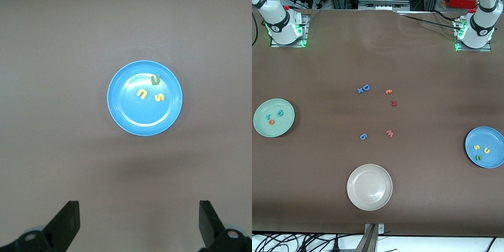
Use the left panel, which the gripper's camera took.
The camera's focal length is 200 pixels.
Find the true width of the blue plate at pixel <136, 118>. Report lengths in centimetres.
20 cm
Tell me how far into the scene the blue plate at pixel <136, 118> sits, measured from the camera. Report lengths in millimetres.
558 mm
